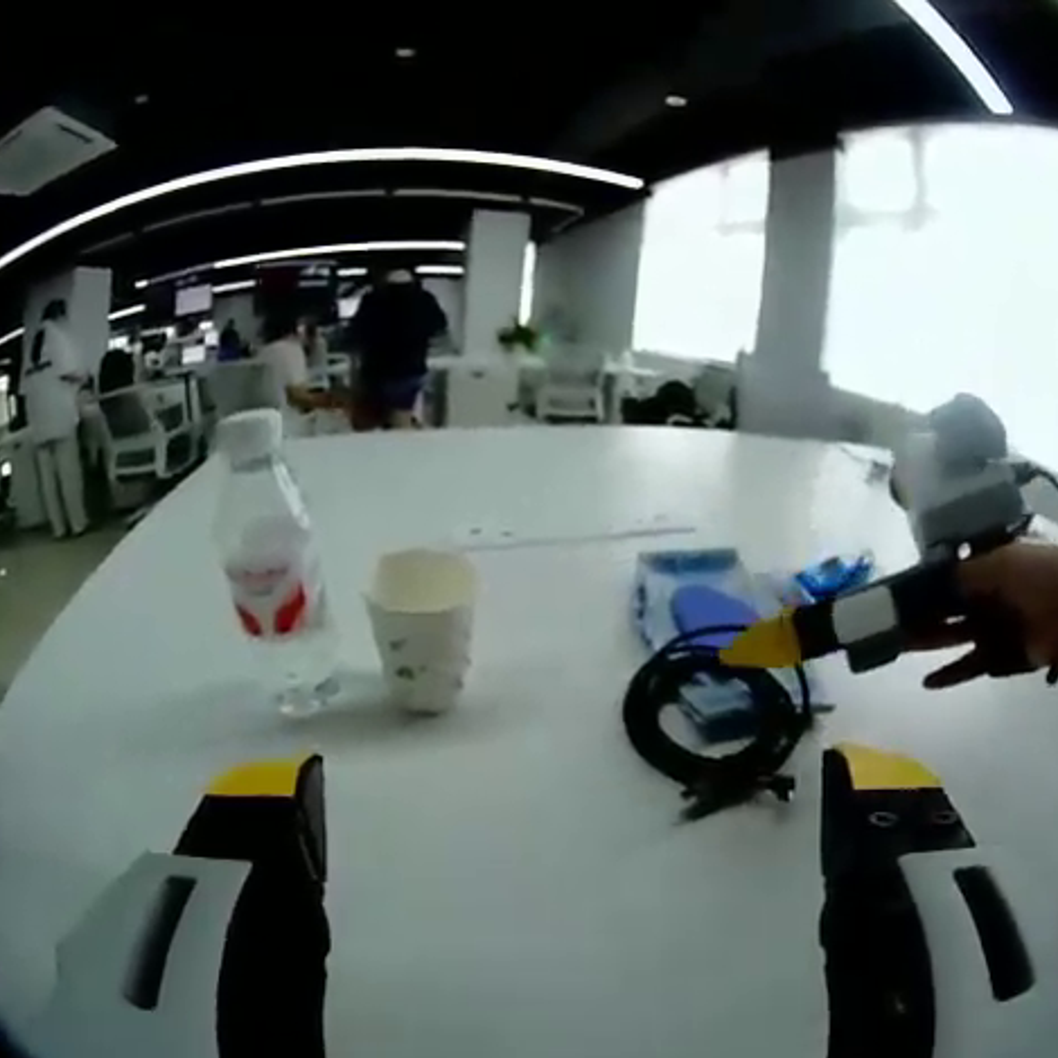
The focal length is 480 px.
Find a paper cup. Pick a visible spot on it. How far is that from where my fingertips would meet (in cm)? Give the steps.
Where the fingertips would meet: at (551, 739), depth: about 12.4 cm
Paper cup: at (425, 587), depth: about 28.1 cm
Forward = object depth - fingertip depth = 28.1 - 12.4 = 15.7 cm
Right of the fingertips: about -7.9 cm
Down from the fingertips: about -3.0 cm
Straight-line distance = sqrt(forward^2 + right^2 + down^2) = sqrt(15.7^2 + (-7.9)^2 + (-3.0)^2) = 17.8 cm
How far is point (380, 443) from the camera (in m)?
0.865
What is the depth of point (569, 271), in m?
5.186
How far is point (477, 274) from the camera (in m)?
4.848
